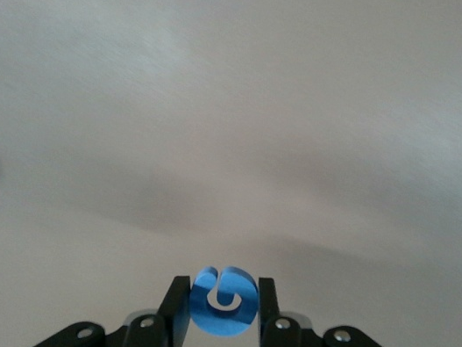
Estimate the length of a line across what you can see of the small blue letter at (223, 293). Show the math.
Real size ≈ 3.0 cm
Opposite edges: (223, 270), (223, 336)
Size in the image = 336 - 270 = 66 px
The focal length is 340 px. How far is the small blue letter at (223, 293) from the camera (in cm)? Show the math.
Depth = focal length × real size / size in the image = 340 × 3.0 / 66 = 15.5 cm
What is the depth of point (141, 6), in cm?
22.3
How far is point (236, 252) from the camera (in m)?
0.254
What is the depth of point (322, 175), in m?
0.238
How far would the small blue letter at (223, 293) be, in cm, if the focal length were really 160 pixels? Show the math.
Depth = focal length × real size / size in the image = 160 × 3.0 / 66 = 7.3 cm
